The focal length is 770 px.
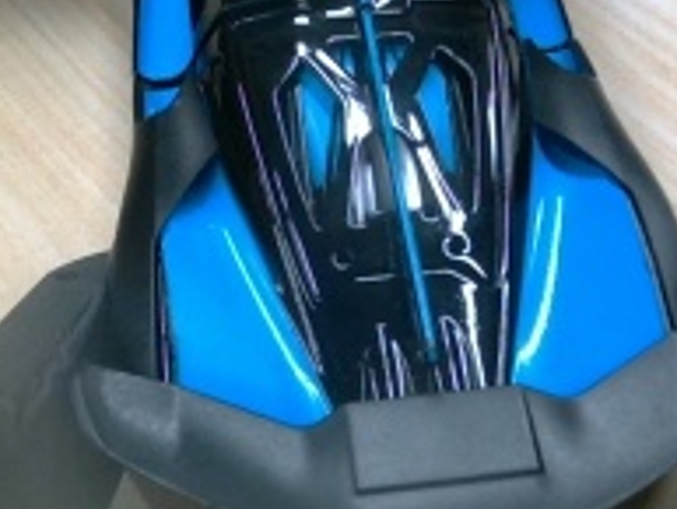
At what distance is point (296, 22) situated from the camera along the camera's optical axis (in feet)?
0.28

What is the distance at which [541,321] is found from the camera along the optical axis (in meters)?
0.07

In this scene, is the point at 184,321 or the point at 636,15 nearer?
the point at 184,321

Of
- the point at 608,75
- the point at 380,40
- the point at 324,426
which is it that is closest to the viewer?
the point at 324,426

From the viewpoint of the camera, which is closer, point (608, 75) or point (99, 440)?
point (99, 440)

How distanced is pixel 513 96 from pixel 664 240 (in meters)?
0.02

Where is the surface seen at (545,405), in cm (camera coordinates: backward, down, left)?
(-6.2, 1.2, -1.7)

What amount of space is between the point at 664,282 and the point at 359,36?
0.138 feet

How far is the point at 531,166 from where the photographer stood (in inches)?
3.05

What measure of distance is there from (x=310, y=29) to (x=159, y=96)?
0.02 metres

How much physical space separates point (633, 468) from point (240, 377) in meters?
0.03

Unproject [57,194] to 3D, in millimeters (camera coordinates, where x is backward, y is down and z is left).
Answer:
(-122, -10, 45)

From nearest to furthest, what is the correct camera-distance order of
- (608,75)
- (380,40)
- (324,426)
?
1. (324,426)
2. (380,40)
3. (608,75)

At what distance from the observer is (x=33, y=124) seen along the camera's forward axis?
129 millimetres

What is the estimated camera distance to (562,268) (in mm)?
72

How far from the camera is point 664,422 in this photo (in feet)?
0.21

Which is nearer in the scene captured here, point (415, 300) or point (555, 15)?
point (415, 300)

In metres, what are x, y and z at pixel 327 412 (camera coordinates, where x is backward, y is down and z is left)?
(-0.065, 0.013, 0.001)

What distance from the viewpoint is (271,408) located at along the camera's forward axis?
0.216 ft

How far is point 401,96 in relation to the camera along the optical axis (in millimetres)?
77

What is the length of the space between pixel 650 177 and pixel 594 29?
0.239 feet

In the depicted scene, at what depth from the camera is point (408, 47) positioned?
0.08m
